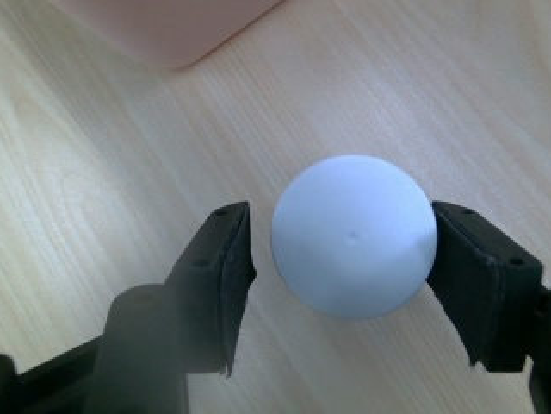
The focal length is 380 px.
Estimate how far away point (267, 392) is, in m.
0.146
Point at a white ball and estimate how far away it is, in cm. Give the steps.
Location: (353, 228)
Edge pixels: (272, 237), (436, 237)
Apparent size = 436 - 272 = 164 px
Actual size ~ 3.7 cm
Distance = focal length * actual size / apparent size = 380 * 3.7 / 164 = 8.6 cm
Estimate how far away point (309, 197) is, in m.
0.085
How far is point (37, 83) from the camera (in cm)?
15.6
